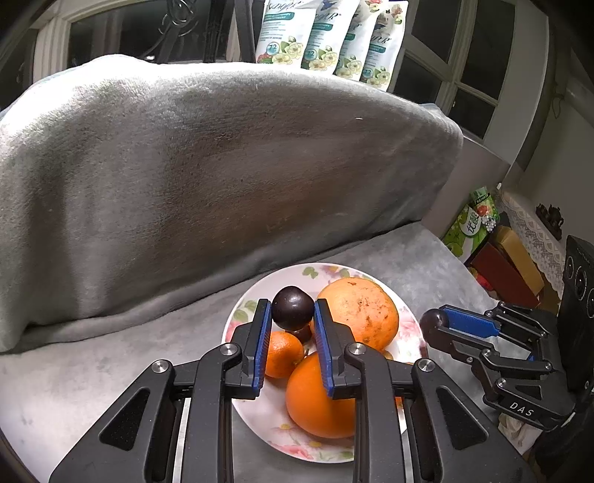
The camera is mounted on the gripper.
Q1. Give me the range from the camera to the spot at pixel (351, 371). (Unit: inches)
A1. 2.8 inches.

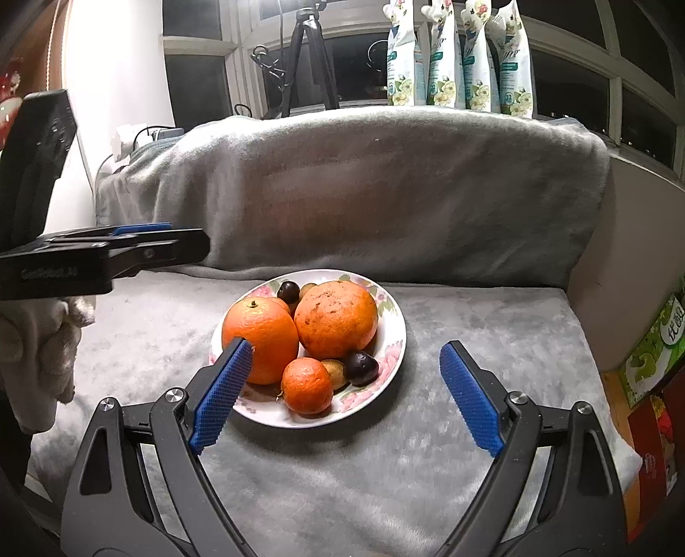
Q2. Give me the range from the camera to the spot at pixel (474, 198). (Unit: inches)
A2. 9.1 inches.

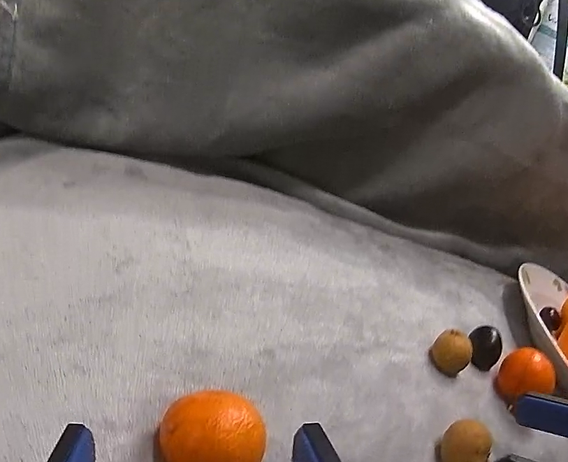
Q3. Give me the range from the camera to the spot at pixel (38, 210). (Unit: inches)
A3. 8.1 inches.

